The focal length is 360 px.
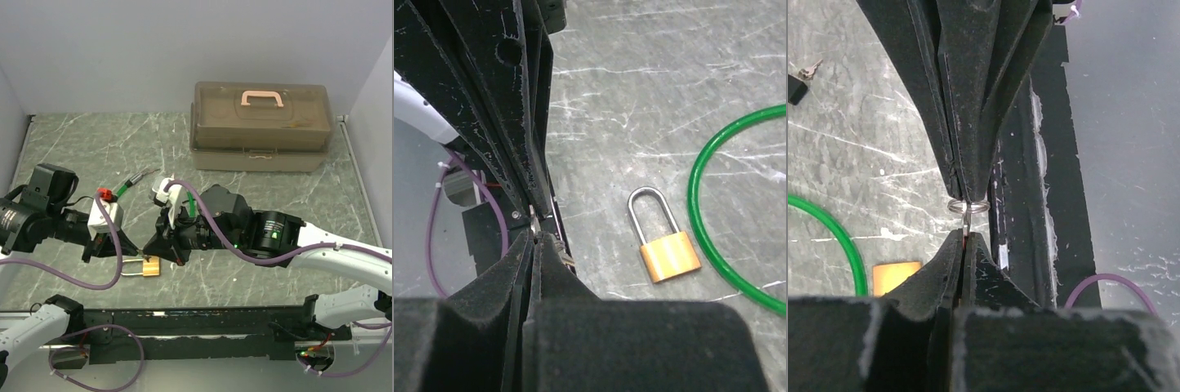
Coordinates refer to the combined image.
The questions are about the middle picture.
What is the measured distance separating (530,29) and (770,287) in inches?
15.02

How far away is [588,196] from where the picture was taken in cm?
47.0

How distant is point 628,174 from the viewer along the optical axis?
18.56 inches

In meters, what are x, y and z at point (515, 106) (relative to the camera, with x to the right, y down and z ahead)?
(-0.025, -0.030, 0.118)

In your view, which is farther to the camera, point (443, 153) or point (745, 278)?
point (443, 153)

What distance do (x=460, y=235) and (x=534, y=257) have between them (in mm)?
404

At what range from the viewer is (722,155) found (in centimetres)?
45.9

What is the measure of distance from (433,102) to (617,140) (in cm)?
39.1

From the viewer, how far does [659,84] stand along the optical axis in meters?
0.506

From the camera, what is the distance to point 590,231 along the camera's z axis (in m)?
0.455

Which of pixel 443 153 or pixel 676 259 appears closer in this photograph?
pixel 676 259

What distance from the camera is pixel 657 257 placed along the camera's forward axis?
0.415 meters

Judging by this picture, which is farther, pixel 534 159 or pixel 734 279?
pixel 734 279

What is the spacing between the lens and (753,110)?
0.472 meters

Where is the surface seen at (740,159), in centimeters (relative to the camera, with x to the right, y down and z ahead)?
(18.1, -4.4, 45.4)

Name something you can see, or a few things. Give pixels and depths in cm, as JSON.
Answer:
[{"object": "brass padlock", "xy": [668, 257], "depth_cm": 41.4}]

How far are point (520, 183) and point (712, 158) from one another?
366 millimetres

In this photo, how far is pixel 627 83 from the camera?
515 millimetres
